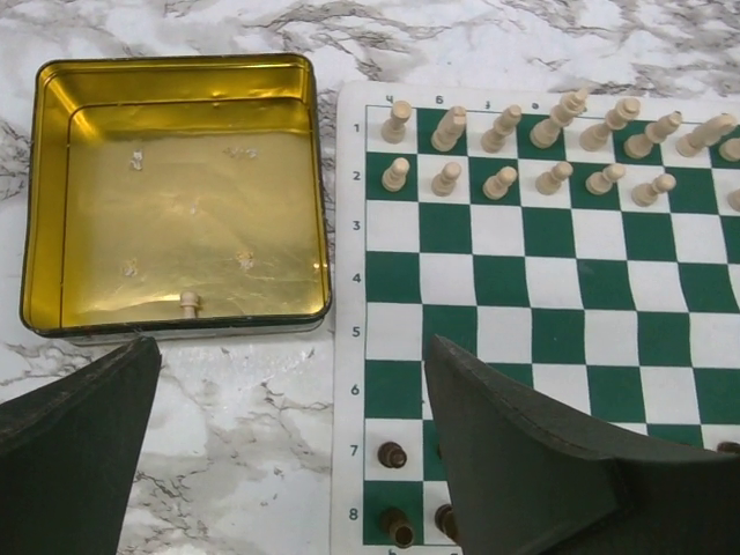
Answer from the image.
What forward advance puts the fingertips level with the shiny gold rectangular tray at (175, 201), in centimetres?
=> 18.1 cm.
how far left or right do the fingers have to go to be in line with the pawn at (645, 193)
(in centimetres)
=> 24.3 cm right.
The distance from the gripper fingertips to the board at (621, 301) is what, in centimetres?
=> 29.0 cm.
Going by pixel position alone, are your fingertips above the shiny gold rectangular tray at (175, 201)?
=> No.
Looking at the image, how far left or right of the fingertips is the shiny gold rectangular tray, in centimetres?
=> 8.6 cm left.
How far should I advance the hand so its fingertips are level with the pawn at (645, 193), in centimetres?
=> 19.1 cm.
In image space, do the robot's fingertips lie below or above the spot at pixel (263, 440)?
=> Above.
